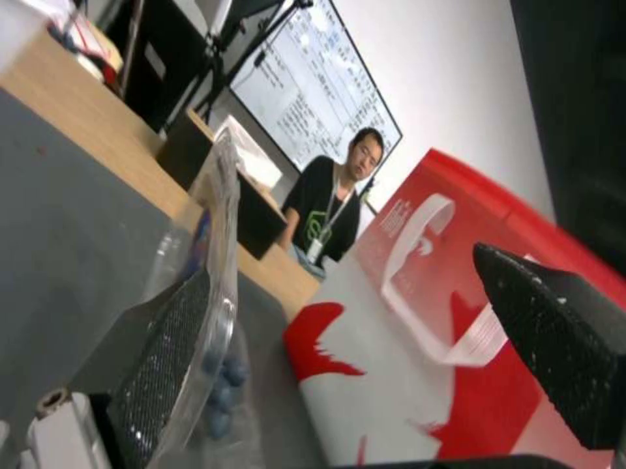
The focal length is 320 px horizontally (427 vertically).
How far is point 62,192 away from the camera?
0.923 feet

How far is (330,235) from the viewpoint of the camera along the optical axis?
210.0 centimetres

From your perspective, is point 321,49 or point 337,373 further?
point 321,49

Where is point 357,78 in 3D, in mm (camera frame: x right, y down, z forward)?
(369, -981, 2599)

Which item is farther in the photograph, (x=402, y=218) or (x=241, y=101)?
(x=241, y=101)

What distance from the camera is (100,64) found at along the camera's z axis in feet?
3.009

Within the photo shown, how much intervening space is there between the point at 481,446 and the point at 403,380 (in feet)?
0.250

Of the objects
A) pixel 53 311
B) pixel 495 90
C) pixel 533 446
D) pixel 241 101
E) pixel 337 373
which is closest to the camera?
pixel 53 311

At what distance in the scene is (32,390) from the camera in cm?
16.9

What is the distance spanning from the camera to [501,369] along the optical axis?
0.866ft

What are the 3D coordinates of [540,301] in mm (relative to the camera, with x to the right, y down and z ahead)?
(62, 13, 86)

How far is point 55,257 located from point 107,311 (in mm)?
47

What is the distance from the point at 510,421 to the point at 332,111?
8.320ft

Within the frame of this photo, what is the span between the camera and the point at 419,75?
2774 millimetres

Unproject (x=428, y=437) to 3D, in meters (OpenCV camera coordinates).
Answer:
(0.105, 0.134, 0.284)

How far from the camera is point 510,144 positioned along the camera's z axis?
11.073 ft

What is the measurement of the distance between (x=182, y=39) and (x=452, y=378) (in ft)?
7.683

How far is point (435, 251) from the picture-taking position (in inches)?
13.10

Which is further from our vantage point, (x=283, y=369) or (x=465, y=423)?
(x=283, y=369)

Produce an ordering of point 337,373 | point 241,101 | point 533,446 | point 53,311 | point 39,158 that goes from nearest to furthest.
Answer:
point 53,311 → point 533,446 → point 39,158 → point 337,373 → point 241,101

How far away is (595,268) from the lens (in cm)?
24.1

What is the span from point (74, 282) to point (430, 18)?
300.7 cm

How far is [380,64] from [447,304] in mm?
2614
